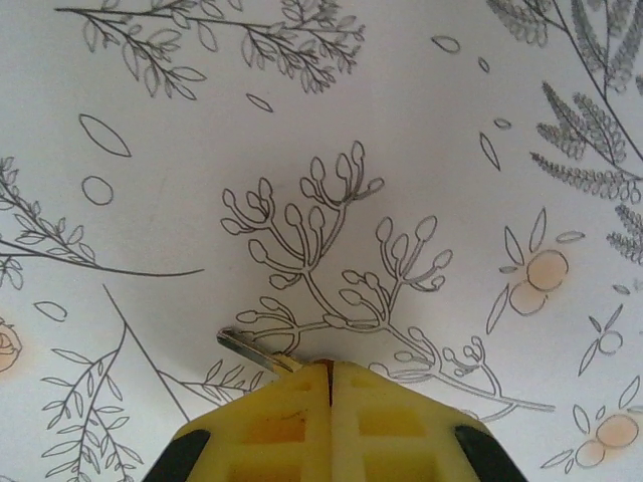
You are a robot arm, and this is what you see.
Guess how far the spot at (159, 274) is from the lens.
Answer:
Around 86 millimeters.
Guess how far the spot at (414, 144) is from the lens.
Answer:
Around 82 millimeters.
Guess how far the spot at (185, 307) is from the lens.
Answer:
Around 89 millimeters.
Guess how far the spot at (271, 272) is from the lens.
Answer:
Around 88 millimeters.
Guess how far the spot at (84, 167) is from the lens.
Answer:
Around 79 millimeters.
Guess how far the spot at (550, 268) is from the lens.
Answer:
Around 93 millimeters.
